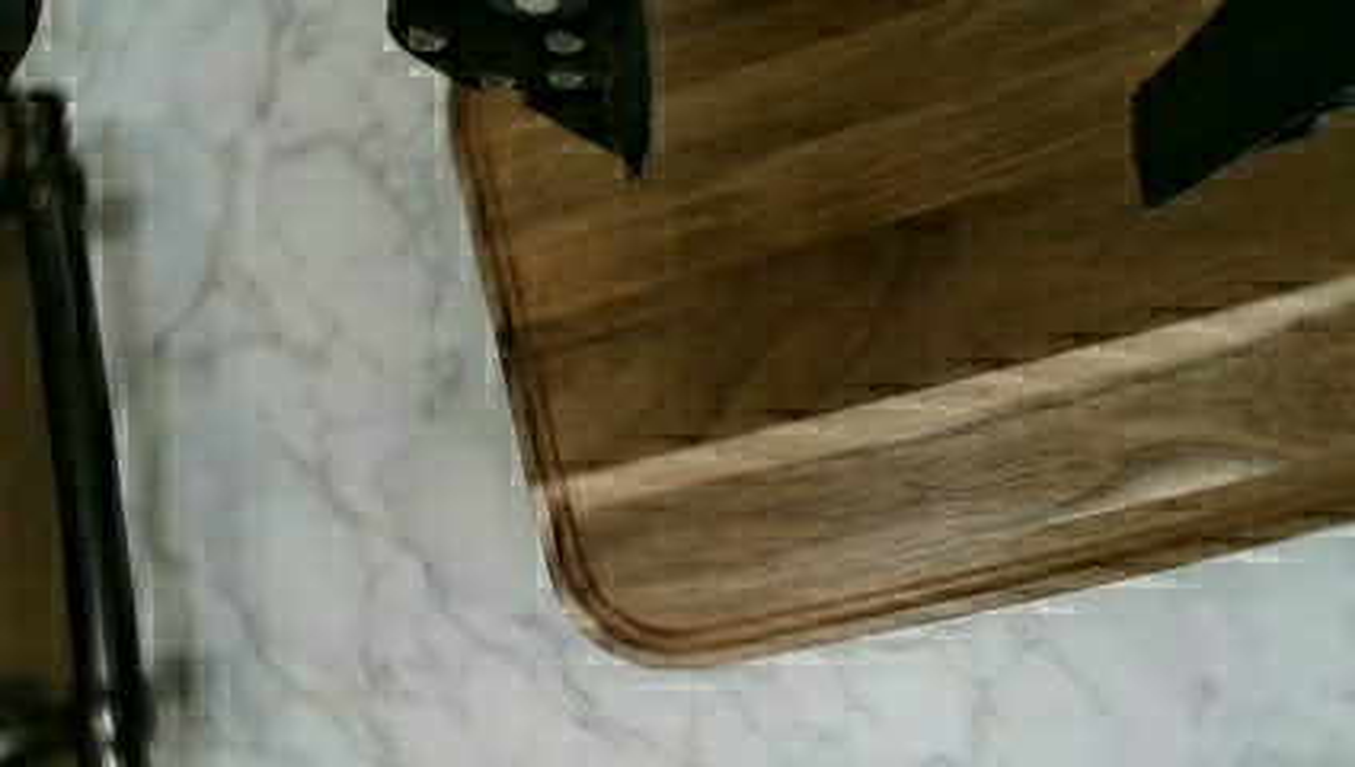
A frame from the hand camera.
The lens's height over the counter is 16.7 in.
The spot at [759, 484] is 0.6 in above the counter.
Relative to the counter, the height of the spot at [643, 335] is 0.6 in.
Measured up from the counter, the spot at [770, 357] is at 0.6 in.
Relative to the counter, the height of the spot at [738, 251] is 0.6 in.
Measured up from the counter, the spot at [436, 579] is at 0.0 in.
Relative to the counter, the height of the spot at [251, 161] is 0.0 in.
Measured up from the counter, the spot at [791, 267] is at 0.6 in.
